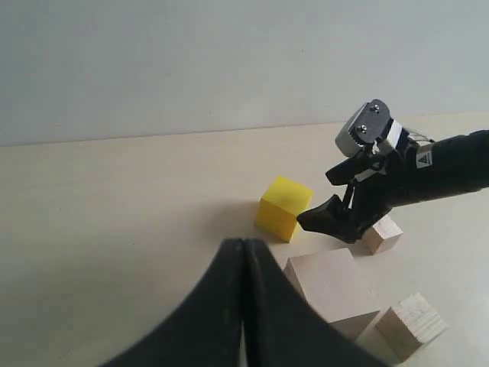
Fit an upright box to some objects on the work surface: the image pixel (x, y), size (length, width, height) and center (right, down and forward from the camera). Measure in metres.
wooden block: [410, 325], [0.052, 0.048, 0.048], [0.197, 0.173, 0.464] m

